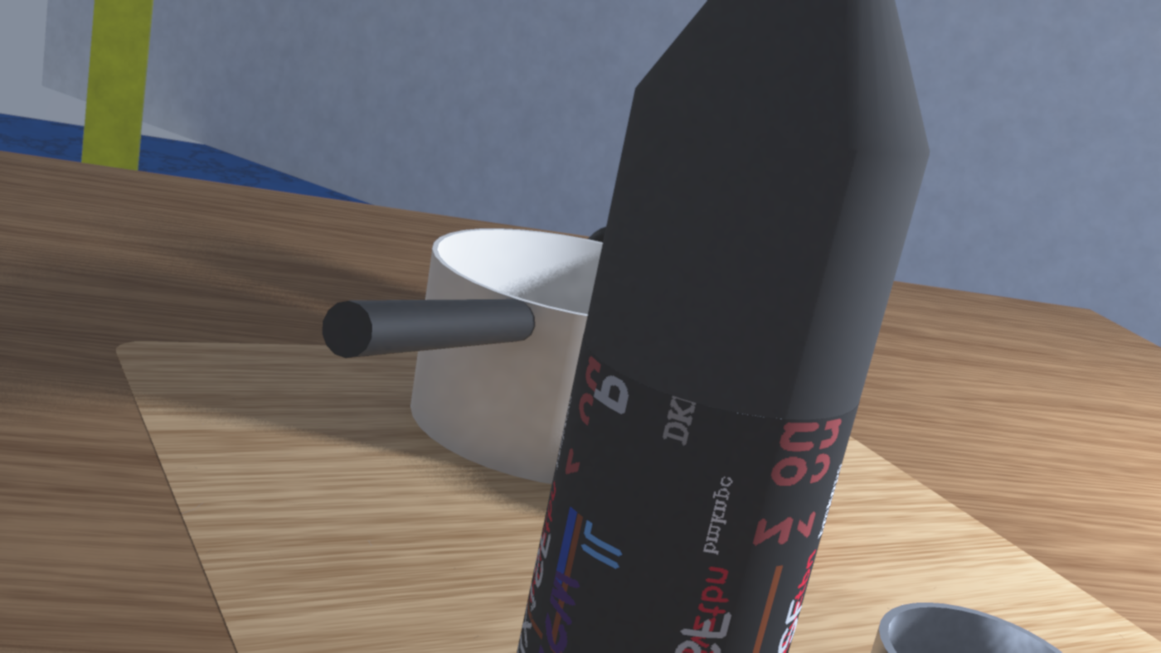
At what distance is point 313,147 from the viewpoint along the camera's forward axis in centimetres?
455.9

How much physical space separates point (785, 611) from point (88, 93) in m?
3.609

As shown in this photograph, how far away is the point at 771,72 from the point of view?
0.326m

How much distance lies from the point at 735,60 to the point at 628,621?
0.166 m

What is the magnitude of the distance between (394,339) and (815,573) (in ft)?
0.843

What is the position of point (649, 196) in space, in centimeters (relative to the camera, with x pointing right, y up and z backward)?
(1.9, 3.6, -34.4)

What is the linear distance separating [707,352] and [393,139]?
4.129m

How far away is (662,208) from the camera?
341 millimetres

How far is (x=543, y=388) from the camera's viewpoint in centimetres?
63.2

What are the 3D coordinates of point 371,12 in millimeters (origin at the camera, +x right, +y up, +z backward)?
(-734, 1104, -4322)

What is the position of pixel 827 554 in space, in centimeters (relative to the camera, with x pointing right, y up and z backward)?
(12.7, -11.7, -63.3)

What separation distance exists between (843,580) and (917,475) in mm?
183

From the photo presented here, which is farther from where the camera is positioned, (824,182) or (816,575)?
(816,575)

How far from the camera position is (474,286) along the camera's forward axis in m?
0.636

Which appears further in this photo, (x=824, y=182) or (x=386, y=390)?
(x=386, y=390)

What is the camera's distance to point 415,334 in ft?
1.634

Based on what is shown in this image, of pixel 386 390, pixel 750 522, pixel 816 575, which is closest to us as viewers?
pixel 750 522

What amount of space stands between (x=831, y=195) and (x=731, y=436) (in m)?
0.072

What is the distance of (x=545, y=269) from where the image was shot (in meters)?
0.780

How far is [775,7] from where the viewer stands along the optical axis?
1.085ft

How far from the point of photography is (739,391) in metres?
0.342

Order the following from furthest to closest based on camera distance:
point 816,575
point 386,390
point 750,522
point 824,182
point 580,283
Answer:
point 580,283 > point 386,390 > point 816,575 > point 750,522 > point 824,182
